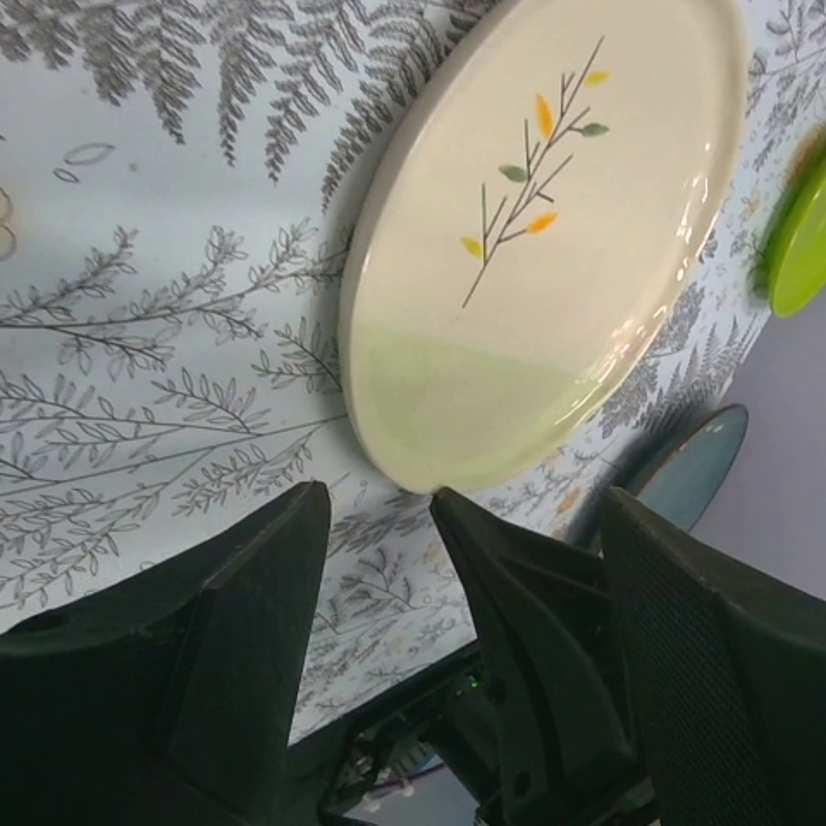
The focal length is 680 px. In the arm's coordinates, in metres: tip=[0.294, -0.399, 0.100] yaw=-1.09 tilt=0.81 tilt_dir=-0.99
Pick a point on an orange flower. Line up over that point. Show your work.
Orange flower: at (544, 119)
Going straight down, the gripper lands at: (255, 342)
Gap right in the image ≈ 0.105 m
Gap up in the image ≈ 0.035 m
Image right, in the arm's axes = (cos(yaw), sin(yaw)) = (cos(-1.09), sin(-1.09)) = (0.462, -0.887)
Image up, in the arm's axes = (-sin(yaw), cos(yaw)) = (0.887, 0.462)
Move = gap right × image right + gap up × image up = 0.105 × (0.462, -0.887) + 0.035 × (0.887, 0.462) = (0.080, -0.077) m
Goal = tip + move = (0.294, -0.399) + (0.080, -0.077) = (0.374, -0.476) m
Length of the move = √(0.080² + (-0.077)²) = 0.111 m
Lined up to begin with (within 0.02 m)? 0.111 ≥ 0.02, so no
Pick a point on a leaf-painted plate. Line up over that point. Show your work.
Leaf-painted plate: at (553, 179)
Going straight down, the gripper lands at: (255, 342)
Gap right in the image ≈ 0.112 m
Gap up in the image ≈ 0.013 m
Image right, in the arm's axes = (cos(yaw), sin(yaw)) = (cos(-1.09), sin(-1.09)) = (0.462, -0.887)
Image up, in the arm's axes = (-sin(yaw), cos(yaw)) = (0.887, 0.462)
Move = gap right × image right + gap up × image up = 0.112 × (0.462, -0.887) + 0.013 × (0.887, 0.462) = (0.063, -0.093) m
Goal = tip + move = (0.294, -0.399) + (0.063, -0.093) = (0.357, -0.492) m
Length of the move = √(0.063² + (-0.093)²) = 0.112 m
Lined up to begin with (within 0.02 m)? 0.112 ≥ 0.02, so no
